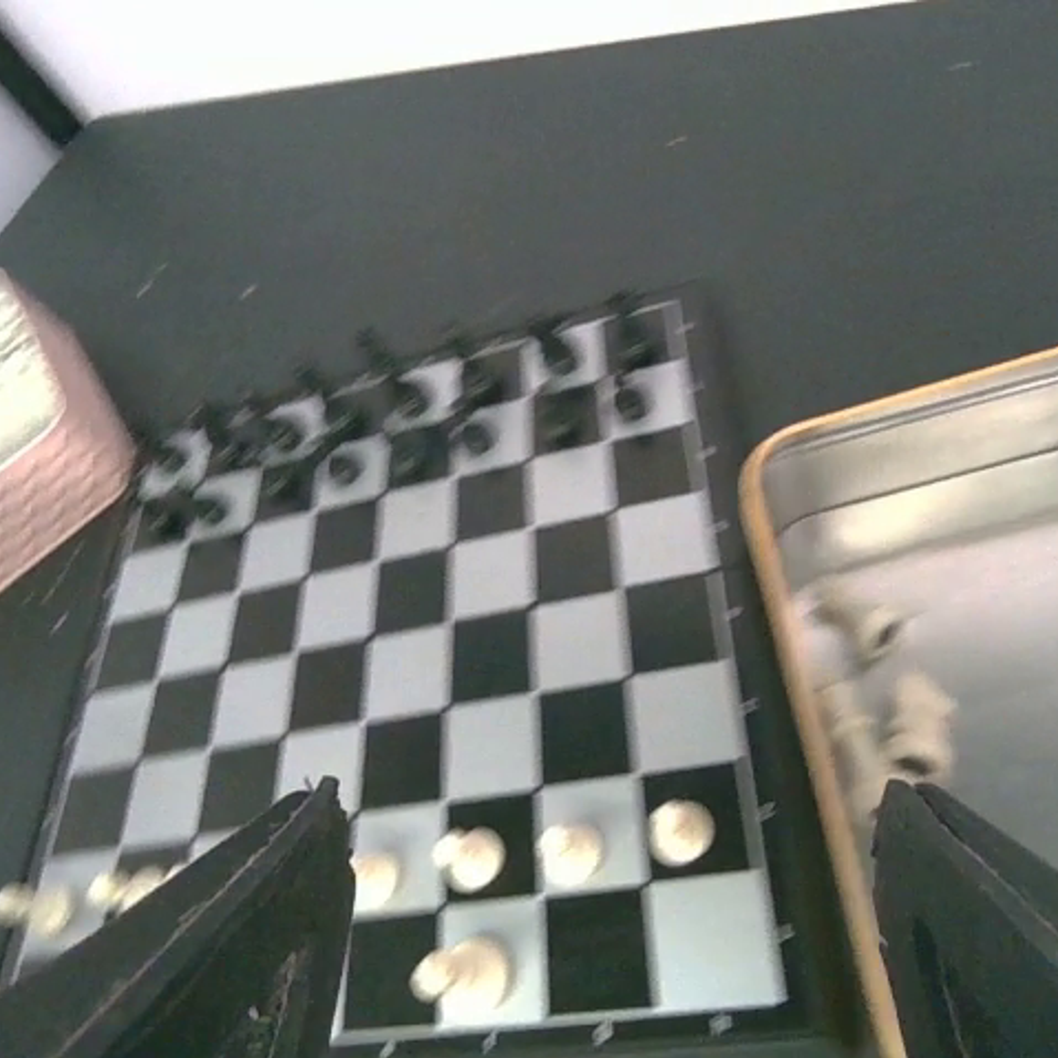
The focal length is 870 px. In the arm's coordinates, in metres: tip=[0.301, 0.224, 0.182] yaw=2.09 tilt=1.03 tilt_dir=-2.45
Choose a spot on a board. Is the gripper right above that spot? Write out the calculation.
Board: pixel (495, 641)
Spot straight below the gripper: (777, 967)
Error right in the picture ≈ -0.085 m
Error up in the picture ≈ 0.103 m
Picture right, in the arm's axes = (cos(yaw), sin(yaw)) = (cos(2.09), sin(2.09)) = (-0.496, 0.868)
Picture up, in the arm's axes = (-sin(yaw), cos(yaw)) = (-0.868, -0.496)
Move = error right * picture right + error up * picture up = -0.085 * (-0.496, 0.868) + 0.103 * (-0.868, -0.496) = (-0.047, -0.125) m
Goal = tip + move = (0.301, 0.224) + (-0.047, -0.125) = (0.254, 0.099) m
Distance to move = sqrt((-0.047)^2 + (-0.125)^2) = 0.134 m
Lined up (within 0.02 m)? 0.134 >= 0.02, so no
